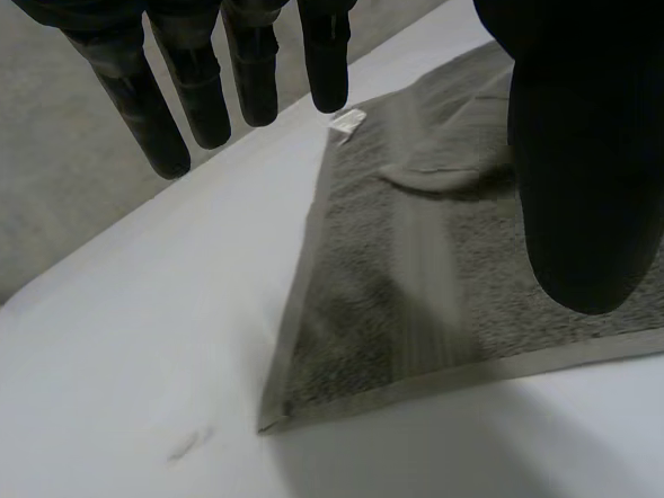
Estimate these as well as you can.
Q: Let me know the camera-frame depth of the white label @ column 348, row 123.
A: 50.6 centimeters.
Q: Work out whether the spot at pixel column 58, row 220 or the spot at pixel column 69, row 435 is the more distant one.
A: The spot at pixel column 58, row 220.
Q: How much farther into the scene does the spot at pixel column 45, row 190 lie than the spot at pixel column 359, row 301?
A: 41.2 centimeters.
